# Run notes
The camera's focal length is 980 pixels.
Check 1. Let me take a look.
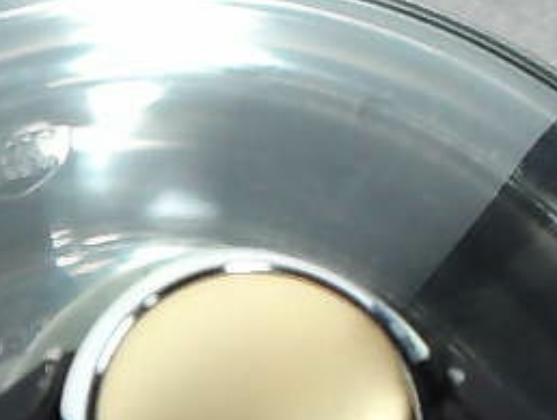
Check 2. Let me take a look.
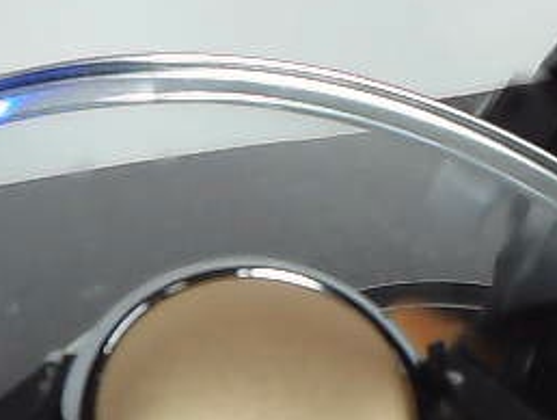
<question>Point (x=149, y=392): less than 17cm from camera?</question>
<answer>yes</answer>
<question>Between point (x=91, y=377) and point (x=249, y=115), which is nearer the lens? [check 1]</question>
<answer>point (x=91, y=377)</answer>
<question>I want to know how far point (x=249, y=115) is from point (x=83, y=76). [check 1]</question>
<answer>about 3.7cm</answer>
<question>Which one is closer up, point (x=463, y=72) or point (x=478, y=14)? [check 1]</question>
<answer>point (x=463, y=72)</answer>
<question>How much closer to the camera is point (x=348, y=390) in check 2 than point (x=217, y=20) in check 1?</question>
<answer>9.8cm</answer>
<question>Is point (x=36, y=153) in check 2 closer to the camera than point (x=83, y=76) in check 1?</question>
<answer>no</answer>
